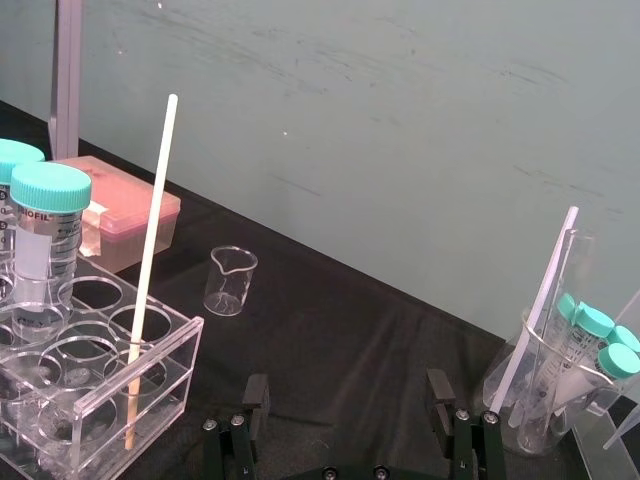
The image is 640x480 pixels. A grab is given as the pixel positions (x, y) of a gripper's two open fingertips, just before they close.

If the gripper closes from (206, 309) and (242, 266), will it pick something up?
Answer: Yes

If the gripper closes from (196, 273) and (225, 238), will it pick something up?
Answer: No

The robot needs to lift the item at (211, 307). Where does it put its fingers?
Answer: [[192, 278], [261, 293]]

